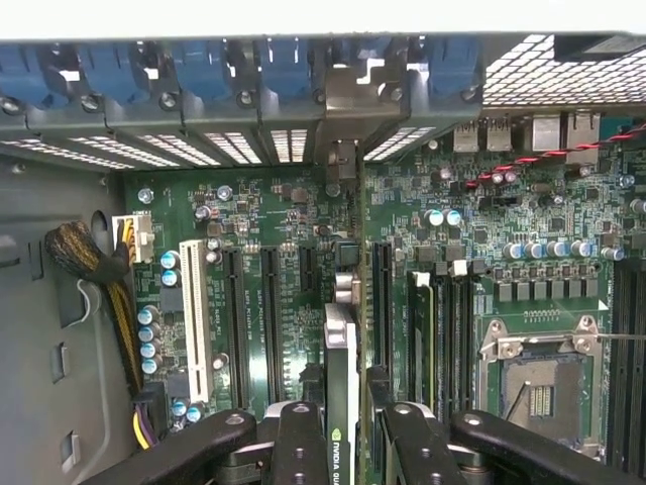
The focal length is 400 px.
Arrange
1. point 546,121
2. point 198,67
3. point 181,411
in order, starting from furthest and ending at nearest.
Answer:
point 181,411 > point 546,121 > point 198,67

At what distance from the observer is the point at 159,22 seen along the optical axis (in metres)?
0.064

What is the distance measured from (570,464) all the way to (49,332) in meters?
0.175

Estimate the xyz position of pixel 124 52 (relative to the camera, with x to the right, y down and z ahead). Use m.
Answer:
(-0.045, -0.045, 0.090)

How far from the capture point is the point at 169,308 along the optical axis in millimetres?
214

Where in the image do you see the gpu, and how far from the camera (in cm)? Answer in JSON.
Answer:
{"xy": [340, 354], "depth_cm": 15.0}

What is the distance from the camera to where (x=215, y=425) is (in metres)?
0.097

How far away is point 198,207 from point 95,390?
102 millimetres

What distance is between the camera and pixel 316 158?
19.2 centimetres

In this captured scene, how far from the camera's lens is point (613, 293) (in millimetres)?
235

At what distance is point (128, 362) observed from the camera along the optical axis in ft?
0.695

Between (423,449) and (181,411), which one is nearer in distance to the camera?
(423,449)

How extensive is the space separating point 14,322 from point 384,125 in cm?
14.1

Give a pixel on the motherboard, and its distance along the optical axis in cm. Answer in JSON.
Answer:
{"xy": [274, 202], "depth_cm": 21.8}

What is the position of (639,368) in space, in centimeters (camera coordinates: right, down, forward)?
(19.2, 7.3, 23.7)

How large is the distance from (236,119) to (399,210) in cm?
13.3

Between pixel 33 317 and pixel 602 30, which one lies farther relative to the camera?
pixel 33 317

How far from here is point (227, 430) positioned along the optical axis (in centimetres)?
9.5

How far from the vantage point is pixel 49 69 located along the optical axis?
0.093m
